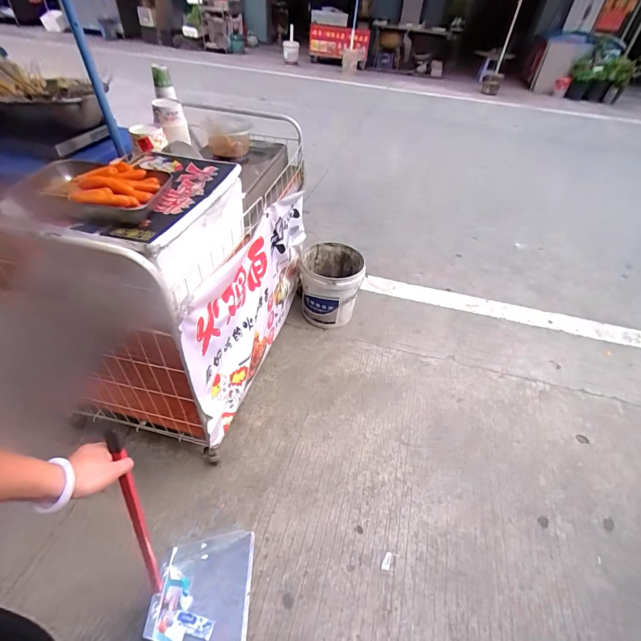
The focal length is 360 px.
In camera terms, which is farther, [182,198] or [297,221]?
[297,221]

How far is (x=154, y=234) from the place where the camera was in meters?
0.67

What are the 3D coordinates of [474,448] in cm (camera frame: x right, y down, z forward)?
(58.5, 48.4, 136.1)

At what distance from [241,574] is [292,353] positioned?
87.9cm

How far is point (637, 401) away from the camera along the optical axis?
1.60 meters

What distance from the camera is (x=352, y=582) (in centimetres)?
102.7

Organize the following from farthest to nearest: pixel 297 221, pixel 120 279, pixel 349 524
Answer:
pixel 297 221
pixel 349 524
pixel 120 279

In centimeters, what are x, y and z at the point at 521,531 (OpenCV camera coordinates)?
(65.3, 68.5, 116.6)

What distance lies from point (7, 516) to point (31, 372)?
2.522 ft

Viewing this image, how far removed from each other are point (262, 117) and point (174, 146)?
19.57 inches

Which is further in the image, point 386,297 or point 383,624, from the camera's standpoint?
point 386,297

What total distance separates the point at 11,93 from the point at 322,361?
59.19 inches

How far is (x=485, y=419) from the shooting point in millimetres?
1470

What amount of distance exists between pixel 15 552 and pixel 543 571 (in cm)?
151.1

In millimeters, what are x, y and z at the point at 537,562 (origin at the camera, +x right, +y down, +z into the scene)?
(666, 743, 1100)

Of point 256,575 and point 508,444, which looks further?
point 508,444

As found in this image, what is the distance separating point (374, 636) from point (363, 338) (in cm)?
112.4

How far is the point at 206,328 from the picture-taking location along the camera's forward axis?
891 millimetres

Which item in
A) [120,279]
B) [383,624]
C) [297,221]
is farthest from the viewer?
[297,221]

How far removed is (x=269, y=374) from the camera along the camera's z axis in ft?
5.00

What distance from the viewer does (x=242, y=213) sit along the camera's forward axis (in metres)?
0.99

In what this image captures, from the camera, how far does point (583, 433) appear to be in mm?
1464

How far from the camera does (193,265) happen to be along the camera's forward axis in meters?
0.77
